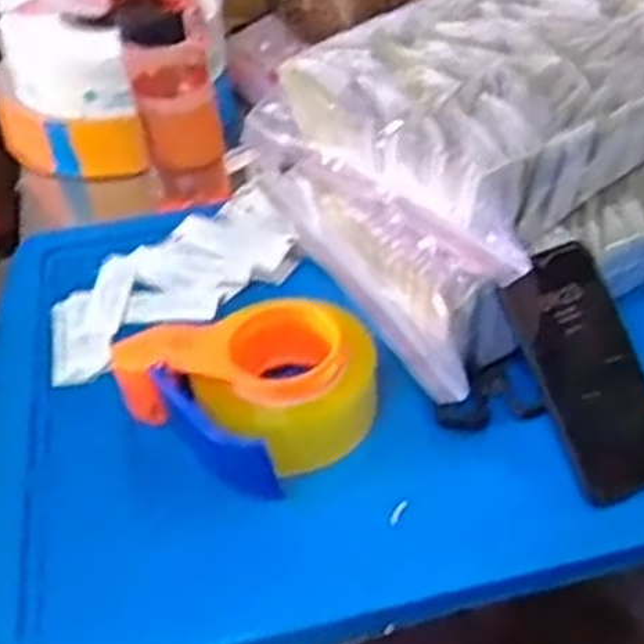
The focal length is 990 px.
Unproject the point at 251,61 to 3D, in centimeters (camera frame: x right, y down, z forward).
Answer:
(-8.0, -29.6, 111.3)

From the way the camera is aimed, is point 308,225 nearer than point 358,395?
No

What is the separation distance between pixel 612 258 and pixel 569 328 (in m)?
0.11

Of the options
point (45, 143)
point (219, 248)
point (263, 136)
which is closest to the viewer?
point (263, 136)

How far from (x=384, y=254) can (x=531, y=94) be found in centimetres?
15.7

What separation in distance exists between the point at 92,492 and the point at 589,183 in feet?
1.33

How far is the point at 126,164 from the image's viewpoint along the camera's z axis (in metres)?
0.98

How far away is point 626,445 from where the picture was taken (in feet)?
2.13

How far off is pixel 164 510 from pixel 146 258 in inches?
9.63

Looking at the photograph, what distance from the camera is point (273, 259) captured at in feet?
2.81

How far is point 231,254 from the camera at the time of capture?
833mm

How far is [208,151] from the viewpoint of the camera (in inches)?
36.33

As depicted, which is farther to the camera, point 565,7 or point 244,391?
point 565,7

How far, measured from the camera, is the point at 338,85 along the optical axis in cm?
68.9

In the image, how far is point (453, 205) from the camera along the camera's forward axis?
61.9 centimetres

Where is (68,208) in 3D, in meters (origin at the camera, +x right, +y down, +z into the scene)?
(-0.261, -0.120, 1.051)

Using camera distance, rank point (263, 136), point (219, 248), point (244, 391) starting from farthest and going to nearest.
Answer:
point (219, 248) > point (263, 136) > point (244, 391)

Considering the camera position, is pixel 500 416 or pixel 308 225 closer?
pixel 500 416

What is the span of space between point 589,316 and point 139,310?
1.212 feet

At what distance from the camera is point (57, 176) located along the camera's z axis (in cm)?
101.2

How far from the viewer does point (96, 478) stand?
0.71m

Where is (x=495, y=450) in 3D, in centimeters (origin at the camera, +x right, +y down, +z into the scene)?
(12.2, 9.0, 69.8)

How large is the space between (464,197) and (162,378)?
0.24 m
